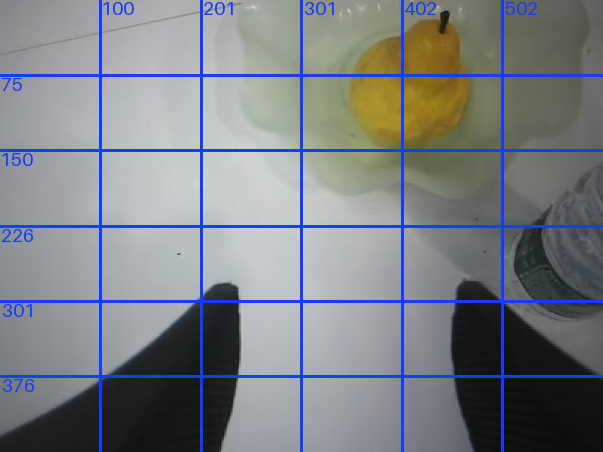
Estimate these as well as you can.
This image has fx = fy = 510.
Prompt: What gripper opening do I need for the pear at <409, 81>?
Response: Close to 2.8 inches.

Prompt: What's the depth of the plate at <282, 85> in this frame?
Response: 13.6 inches from the camera.

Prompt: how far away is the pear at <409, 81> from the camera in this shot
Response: It's roughly 11.6 inches from the lens.

